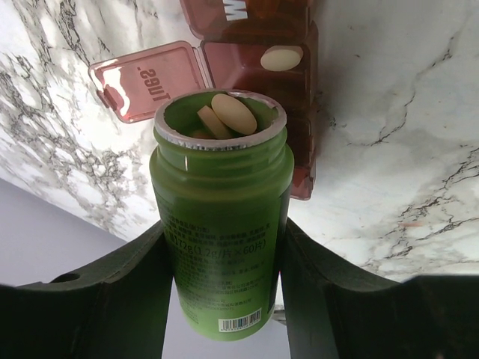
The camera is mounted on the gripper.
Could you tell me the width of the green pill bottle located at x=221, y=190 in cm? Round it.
approx. 4 cm
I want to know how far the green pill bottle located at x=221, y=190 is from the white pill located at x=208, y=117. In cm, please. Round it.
approx. 3 cm
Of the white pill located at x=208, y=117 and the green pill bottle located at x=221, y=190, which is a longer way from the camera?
the white pill
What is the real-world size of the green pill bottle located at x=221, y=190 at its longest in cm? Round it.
approx. 10 cm
